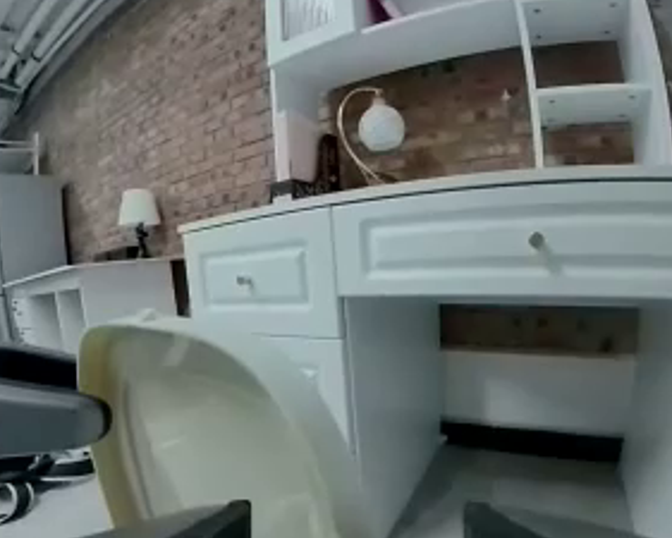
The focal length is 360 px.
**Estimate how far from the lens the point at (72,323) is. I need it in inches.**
59.0 inches

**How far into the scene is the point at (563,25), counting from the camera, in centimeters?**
78.9 centimeters

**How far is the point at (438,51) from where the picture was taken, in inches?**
40.6 inches

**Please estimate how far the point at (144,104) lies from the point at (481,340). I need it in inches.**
84.2 inches

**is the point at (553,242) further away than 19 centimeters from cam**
Yes

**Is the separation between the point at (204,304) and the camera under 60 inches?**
Yes

